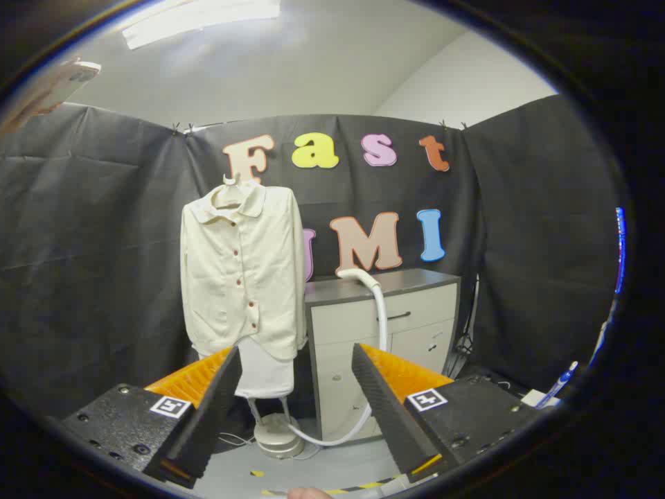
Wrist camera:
Of the spot at (428,396) and the spot at (408,303), which has the smaller depth?

the spot at (428,396)

Need depth of the spot at (121,245) from the camera. Roughly is fine.

54 centimetres

Let me know the depth of the spot at (251,122). Roughly is fine.

98 centimetres

How far do you reckon the spot at (408,303) is from the spot at (253,309)? Roughly is fine.

47 centimetres

Judging from the image, how far is the spot at (251,122) from the spot at (367,224)? Roughly is fine.

87 centimetres

